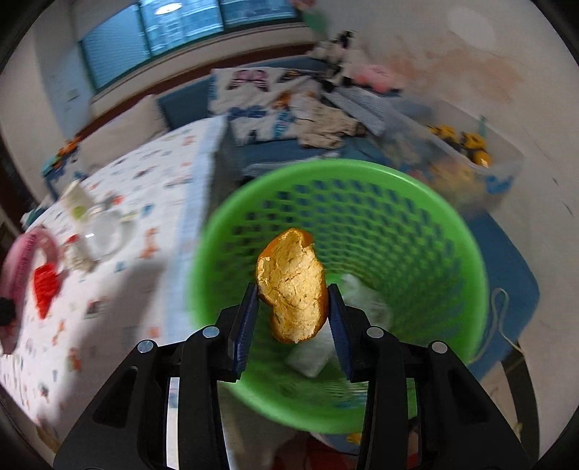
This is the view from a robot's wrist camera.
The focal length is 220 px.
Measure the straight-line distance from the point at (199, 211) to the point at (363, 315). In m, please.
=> About 0.221 metres
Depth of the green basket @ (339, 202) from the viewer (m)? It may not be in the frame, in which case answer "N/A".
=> About 0.286 metres
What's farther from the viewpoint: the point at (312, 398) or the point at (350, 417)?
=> The point at (312, 398)
